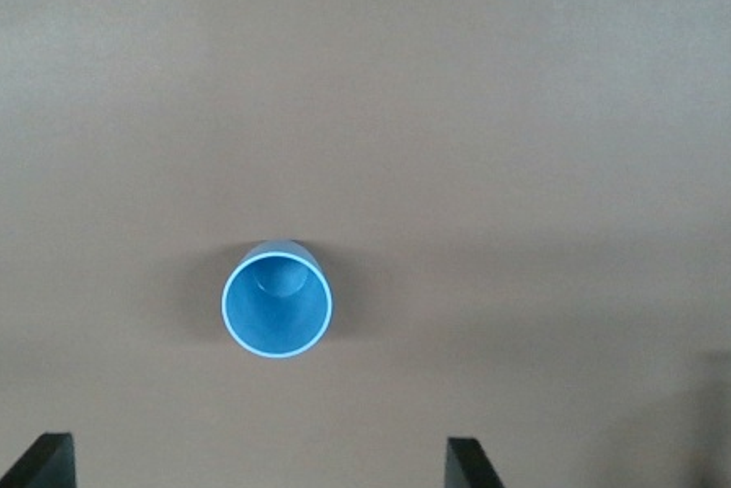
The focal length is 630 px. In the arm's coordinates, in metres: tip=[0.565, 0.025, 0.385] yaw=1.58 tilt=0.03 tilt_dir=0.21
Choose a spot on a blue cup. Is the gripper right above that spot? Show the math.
Blue cup: pixel (276, 292)
Spot straight below the gripper: (288, 227)
Error right in the image: about -0.012 m
Error up in the image: about -0.058 m
Image right, in the arm's axes = (cos(yaw), sin(yaw)) = (cos(1.58), sin(1.58)) = (-0.009, 1.000)
Image up, in the arm's axes = (-sin(yaw), cos(yaw)) = (-1.000, -0.009)
Move = error right * image right + error up * image up = -0.012 * (-0.009, 1.000) + (-0.058) * (-1.000, -0.009) = (0.058, -0.011) m
Target = tip + move = (0.565, 0.025) + (0.058, -0.011) = (0.623, 0.014) m
Length of the move = sqrt(0.058^2 + (-0.011)^2) = 0.059 m
Lined up (within 0.02 m)? 0.059 >= 0.02, so no
